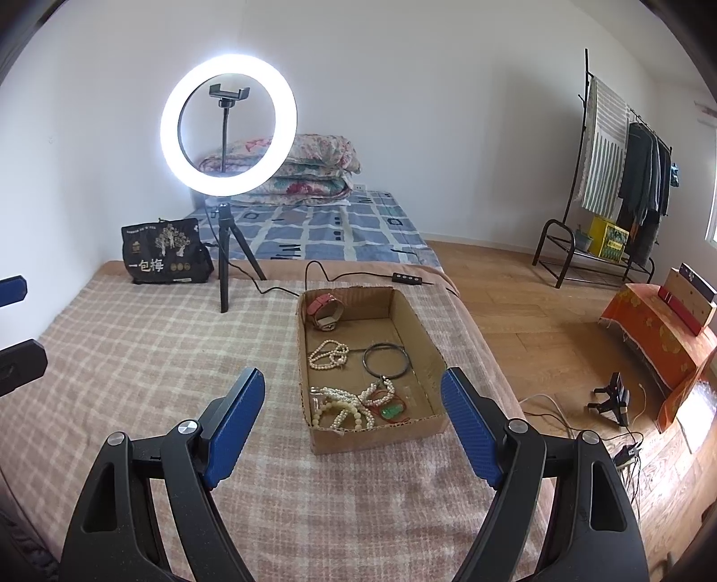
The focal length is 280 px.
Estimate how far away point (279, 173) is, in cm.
108.6
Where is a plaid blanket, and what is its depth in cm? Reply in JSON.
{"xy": [140, 358], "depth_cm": 35.2}
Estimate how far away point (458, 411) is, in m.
0.093
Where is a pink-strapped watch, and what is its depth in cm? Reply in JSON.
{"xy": [325, 312], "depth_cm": 45.4}
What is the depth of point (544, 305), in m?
1.217
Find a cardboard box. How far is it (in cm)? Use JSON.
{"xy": [379, 314], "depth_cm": 49.2}
